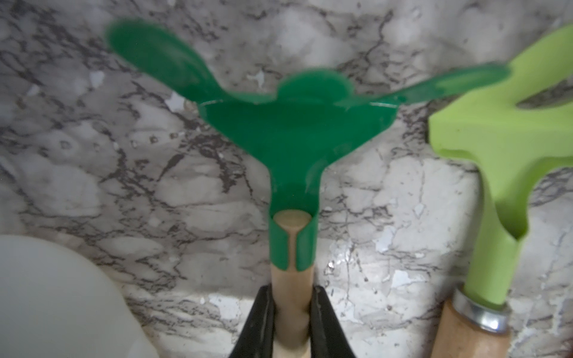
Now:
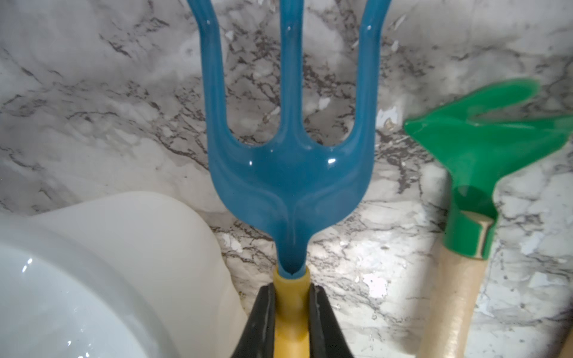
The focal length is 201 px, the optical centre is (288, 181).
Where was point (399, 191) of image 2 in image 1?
[225, 190]
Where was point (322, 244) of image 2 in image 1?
[148, 263]
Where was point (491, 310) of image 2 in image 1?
[358, 316]
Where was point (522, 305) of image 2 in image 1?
[389, 307]
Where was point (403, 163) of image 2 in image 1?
[220, 154]
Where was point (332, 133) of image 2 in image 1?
[120, 119]
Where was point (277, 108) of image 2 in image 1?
[34, 87]
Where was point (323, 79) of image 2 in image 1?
[87, 45]
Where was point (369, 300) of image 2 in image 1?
[222, 322]
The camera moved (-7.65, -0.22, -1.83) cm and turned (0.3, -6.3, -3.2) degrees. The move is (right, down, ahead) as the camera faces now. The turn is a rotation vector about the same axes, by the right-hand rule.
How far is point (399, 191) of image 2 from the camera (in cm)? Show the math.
Same point in image 1: (225, 190)
Lens distortion: small
Without the rotation = (225, 190) rotated by (-0.3, 6.3, 3.2) degrees = (248, 188)
Shift in x = 248 - 399 = -151 px
Pixels from centre = 248 - 288 = -40 px
Depth = (focal length × move right - pixels from centre × move ahead) / shift = (201 × (-7.65) - (-40) × (-1.83)) / (-151) = (-1537.65 - 73.2) / (-151) = -1610.85 / (-151) = 10.7 cm
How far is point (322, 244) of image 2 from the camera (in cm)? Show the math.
Same point in image 1: (148, 263)
Lens distortion: small
Without the rotation = (148, 263) rotated by (-0.3, 6.3, 3.2) degrees = (174, 252)
Shift in x = 174 - 322 = -148 px
Pixels from centre = 174 - 288 = -114 px
Depth = (focal length × move right - pixels from centre × move ahead) / shift = (201 × (-7.65) - (-114) × (-1.83)) / (-148) = (-1537.65 - 208.62) / (-148) = -1746.27 / (-148) = 11.8 cm
